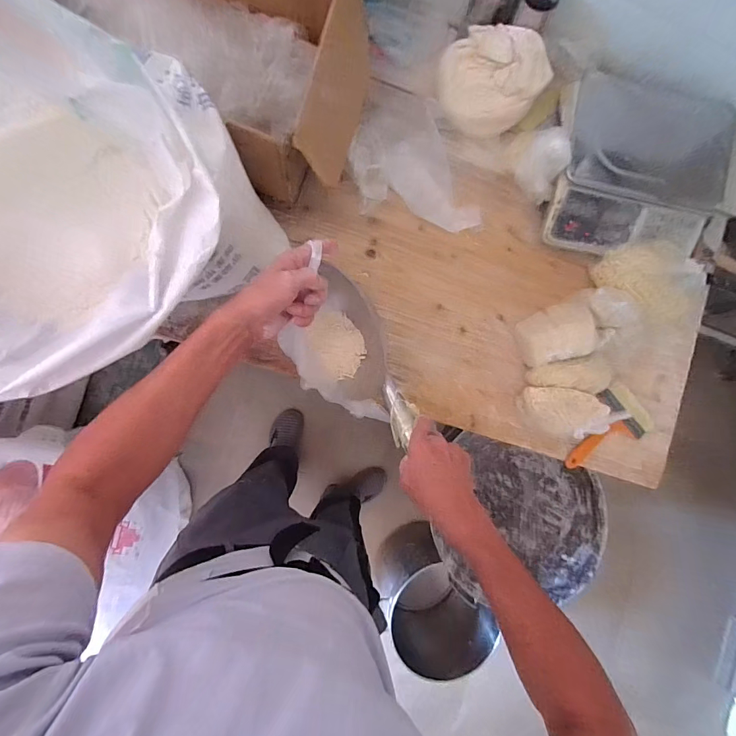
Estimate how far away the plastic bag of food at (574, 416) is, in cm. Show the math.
Edges: (523, 390), (628, 416)
True size ≈ 22.2 cm
Size in pixels = sqrt((628 - 523)^2 + (416 - 390)^2) = 108 px
Focal length ≈ 380 px
Distance from the camera = focal length * true size / size in pixels = 380 * 22.2 / 108 = 78.1 cm
